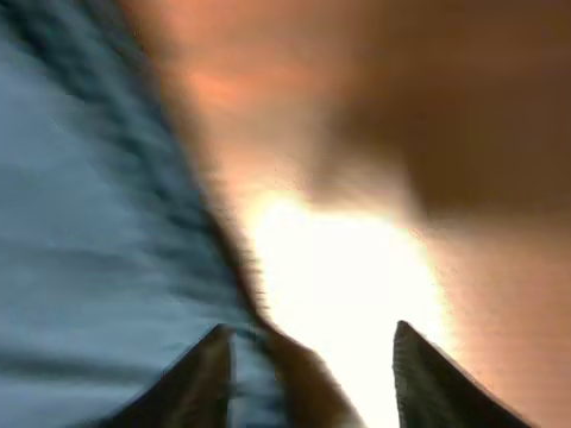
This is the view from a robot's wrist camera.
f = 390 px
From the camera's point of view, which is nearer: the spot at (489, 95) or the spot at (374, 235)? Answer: the spot at (489, 95)
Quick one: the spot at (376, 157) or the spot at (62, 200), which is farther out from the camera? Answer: the spot at (62, 200)
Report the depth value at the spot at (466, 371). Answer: 0.134 m
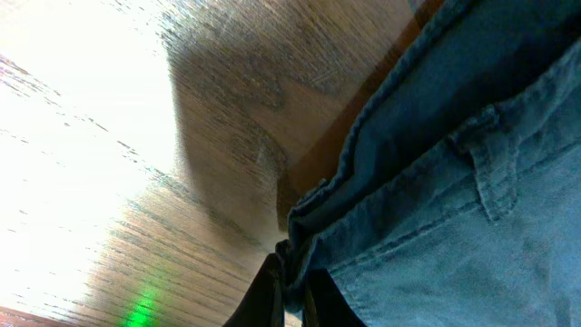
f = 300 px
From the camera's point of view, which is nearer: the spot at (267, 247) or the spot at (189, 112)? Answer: the spot at (189, 112)
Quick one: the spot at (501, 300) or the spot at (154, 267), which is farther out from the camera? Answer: the spot at (501, 300)
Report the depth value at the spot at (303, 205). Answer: 0.095 m
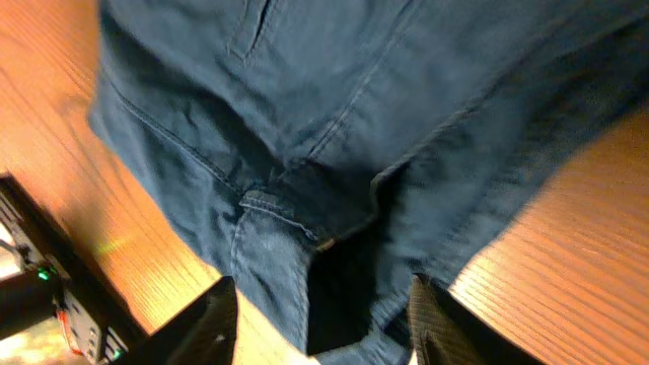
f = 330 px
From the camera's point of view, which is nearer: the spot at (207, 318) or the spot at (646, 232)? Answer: the spot at (207, 318)
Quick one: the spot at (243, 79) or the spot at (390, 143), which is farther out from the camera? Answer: the spot at (243, 79)
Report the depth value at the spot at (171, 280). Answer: 0.294 m
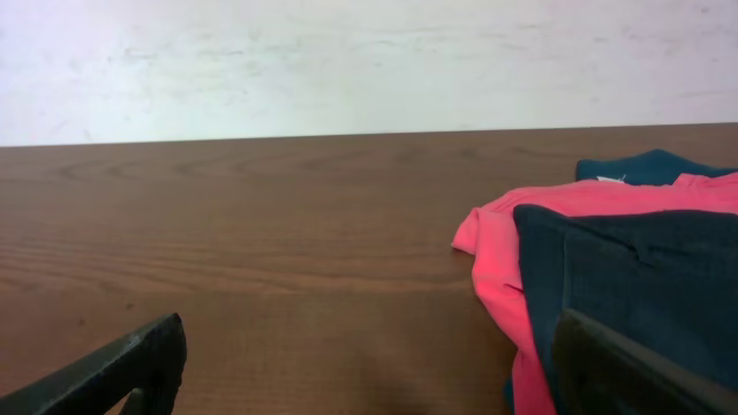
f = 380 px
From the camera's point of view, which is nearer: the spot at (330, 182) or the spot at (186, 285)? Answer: the spot at (186, 285)
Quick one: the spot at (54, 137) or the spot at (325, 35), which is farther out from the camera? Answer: the spot at (54, 137)
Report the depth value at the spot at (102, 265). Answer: 0.380 m
